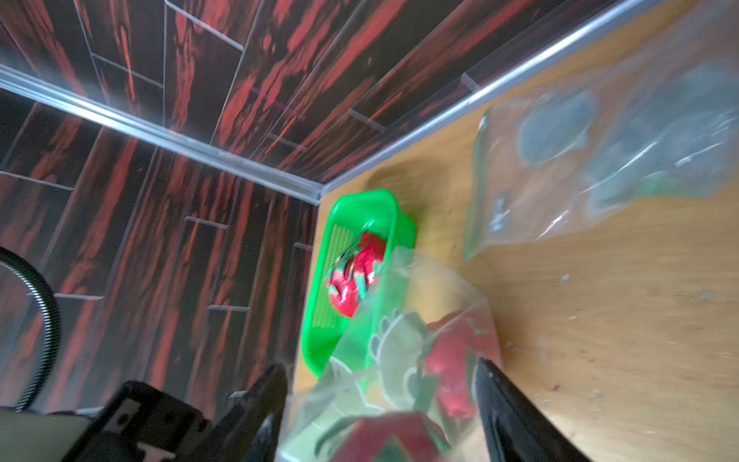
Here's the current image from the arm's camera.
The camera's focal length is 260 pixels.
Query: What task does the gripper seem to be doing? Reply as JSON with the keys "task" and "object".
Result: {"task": "holding or moving a clear plastic bag", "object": "clear bag with red, strawberry-like items inside"}
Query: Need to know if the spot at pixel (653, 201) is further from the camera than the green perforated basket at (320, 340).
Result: no
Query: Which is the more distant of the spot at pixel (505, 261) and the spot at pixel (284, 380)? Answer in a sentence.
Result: The spot at pixel (505, 261) is deeper.
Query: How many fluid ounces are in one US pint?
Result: One US pint is 16 US fluid ounces.
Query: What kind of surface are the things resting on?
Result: A light brown, wood-like tabletop
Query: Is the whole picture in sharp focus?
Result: No, much of it is soft or blurry, especially the things closest to the camera and toward the right.
